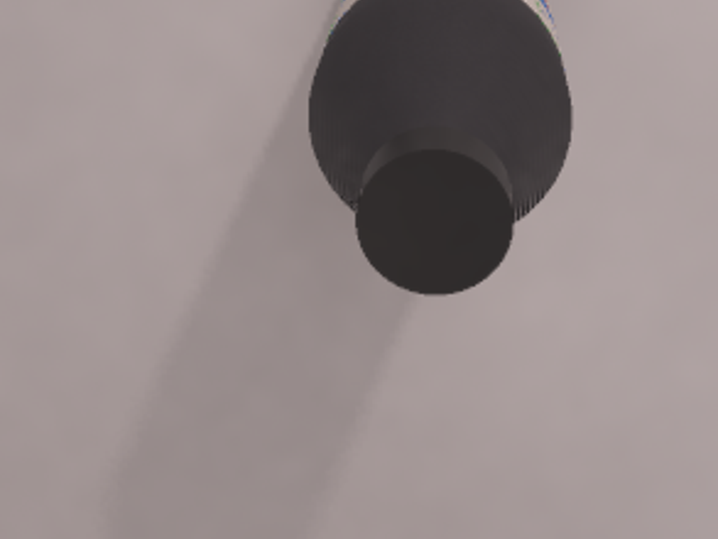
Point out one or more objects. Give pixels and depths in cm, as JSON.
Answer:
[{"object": "bottle", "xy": [442, 91], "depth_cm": 25.6}]

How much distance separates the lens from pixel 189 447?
19.52 inches

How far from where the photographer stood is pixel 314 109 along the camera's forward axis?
0.941 ft

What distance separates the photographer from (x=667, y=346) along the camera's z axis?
0.460 metres

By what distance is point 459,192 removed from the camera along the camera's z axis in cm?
23.4

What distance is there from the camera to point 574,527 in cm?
50.0

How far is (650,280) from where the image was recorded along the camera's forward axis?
449mm
